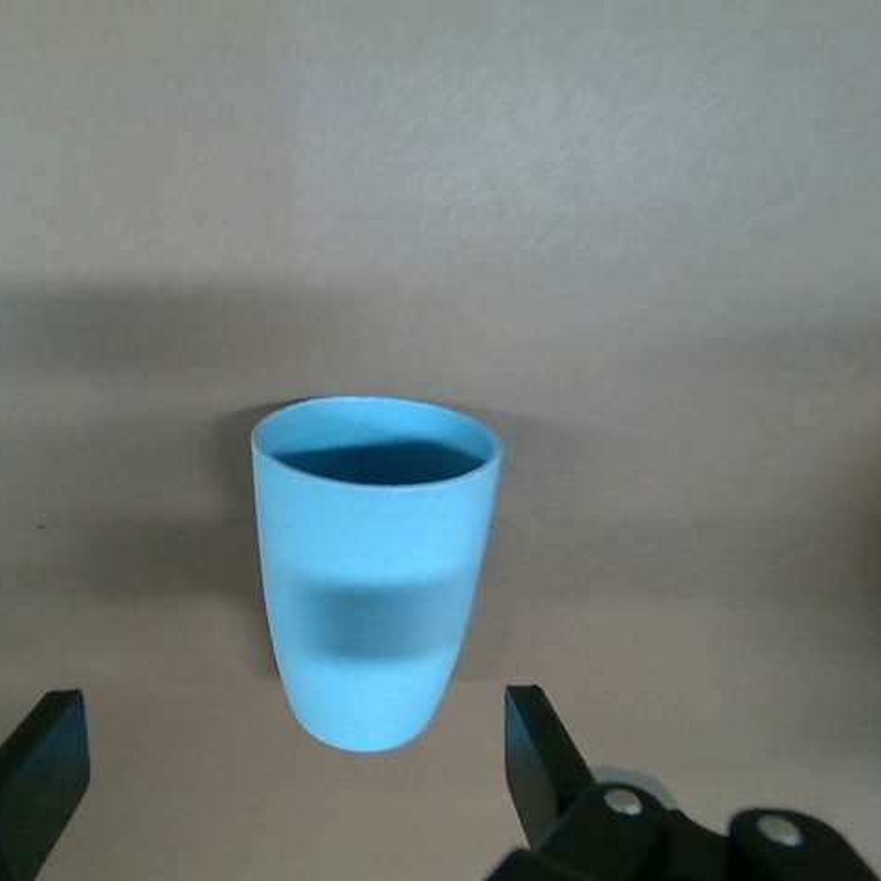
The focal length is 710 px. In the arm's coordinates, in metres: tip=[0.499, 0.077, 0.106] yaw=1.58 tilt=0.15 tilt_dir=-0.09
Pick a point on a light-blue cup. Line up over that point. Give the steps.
Light-blue cup: pixel (345, 623)
Where the gripper would land: (309, 590)
Offset right in the picture ≈ 0.011 m
Offset up in the picture ≈ -0.010 m
Picture right, in the arm's axes = (cos(yaw), sin(yaw)) = (cos(1.58), sin(1.58)) = (-0.009, 1.000)
Picture up, in the arm's axes = (-sin(yaw), cos(yaw)) = (-1.000, -0.009)
Move = offset right · picture right + offset up · picture up = 0.011 · (-0.009, 1.000) + (-0.010) · (-1.000, -0.009) = (0.010, 0.011) m
Goal = tip + move = (0.499, 0.077) + (0.010, 0.011) = (0.509, 0.088) m
Distance to move = √(0.010² + 0.011²) = 0.015 m
Already lined up (within 0.02 m)? 0.015 < 0.02, so yes
